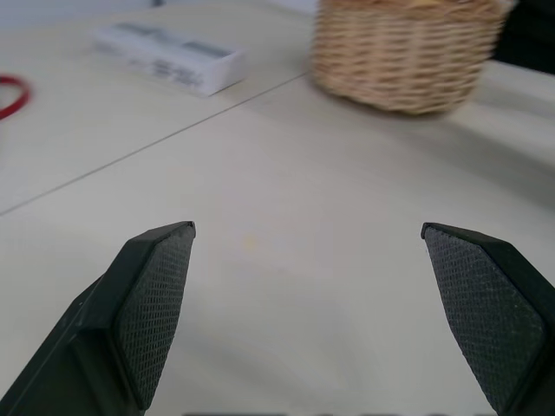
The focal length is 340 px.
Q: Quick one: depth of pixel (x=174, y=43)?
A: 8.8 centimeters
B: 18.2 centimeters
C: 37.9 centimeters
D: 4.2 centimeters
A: C
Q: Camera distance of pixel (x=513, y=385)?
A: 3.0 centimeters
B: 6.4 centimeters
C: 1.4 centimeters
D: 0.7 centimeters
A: B
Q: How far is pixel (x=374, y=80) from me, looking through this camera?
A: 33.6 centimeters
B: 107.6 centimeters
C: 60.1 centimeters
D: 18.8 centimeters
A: A
